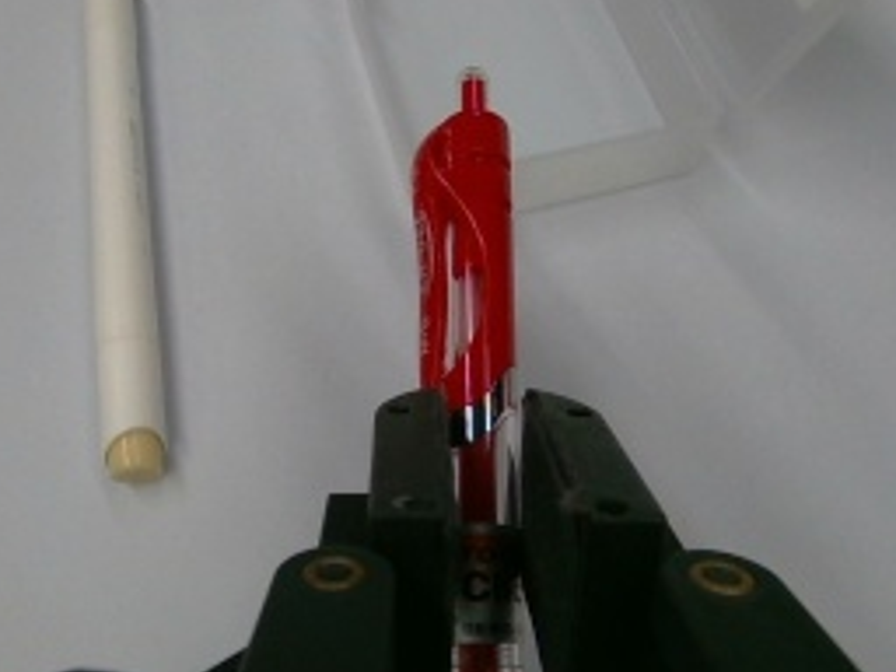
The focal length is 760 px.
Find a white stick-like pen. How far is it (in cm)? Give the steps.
Location: (131, 386)
Edge pixels: (92, 230), (148, 227)
Span in pixels = √((148 − 92)² + (230 − 227)²) = 56 px
True span ≈ 1.2 cm
Depth = focal length × true span ÷ span in pixels = 760 × 1.2 ÷ 56 = 16.3 cm
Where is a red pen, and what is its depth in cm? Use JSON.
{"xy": [463, 229], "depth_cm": 9.1}
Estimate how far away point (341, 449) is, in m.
0.159
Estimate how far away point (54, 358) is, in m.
0.169
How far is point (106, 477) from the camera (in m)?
0.158
